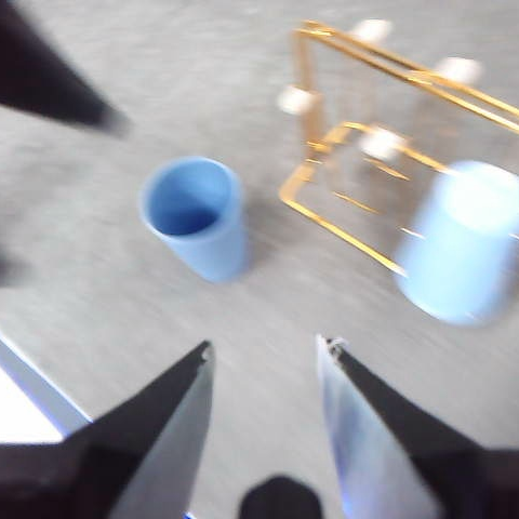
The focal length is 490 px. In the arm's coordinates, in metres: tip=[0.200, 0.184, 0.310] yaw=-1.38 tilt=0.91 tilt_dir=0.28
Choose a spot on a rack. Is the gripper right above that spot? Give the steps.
Rack: pixel (354, 205)
Spot straight below the gripper: (312, 481)
Error right in the picture ≈ 0.052 m
Error up in the picture ≈ 0.258 m
Picture right, in the arm's axes = (cos(yaw), sin(yaw)) = (cos(-1.38), sin(-1.38)) = (0.190, -0.982)
Picture up, in the arm's axes = (-sin(yaw), cos(yaw)) = (0.982, 0.190)
Move = error right · picture right + error up · picture up = 0.052 · (0.190, -0.982) + 0.258 · (0.982, 0.190) = (0.263, -0.002) m
Target = tip + move = (0.200, 0.184) + (0.263, -0.002) = (0.463, 0.182) m
Length of the move = √(0.263² + (-0.002)²) = 0.263 m
Lined up (within 0.02 m)? 0.263 ≥ 0.02, so no
